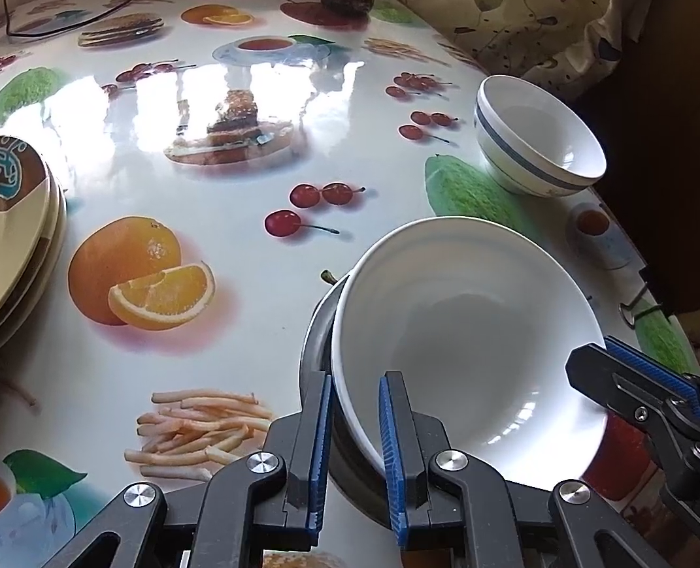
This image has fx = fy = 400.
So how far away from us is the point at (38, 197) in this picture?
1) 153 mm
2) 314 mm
1

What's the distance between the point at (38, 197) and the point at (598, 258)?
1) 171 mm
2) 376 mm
2

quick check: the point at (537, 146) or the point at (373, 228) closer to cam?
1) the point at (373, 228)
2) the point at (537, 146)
1

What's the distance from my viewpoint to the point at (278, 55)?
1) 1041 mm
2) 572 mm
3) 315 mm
3

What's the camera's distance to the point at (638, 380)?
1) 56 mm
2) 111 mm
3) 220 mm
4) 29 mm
2

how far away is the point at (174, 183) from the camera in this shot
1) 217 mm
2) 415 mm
1

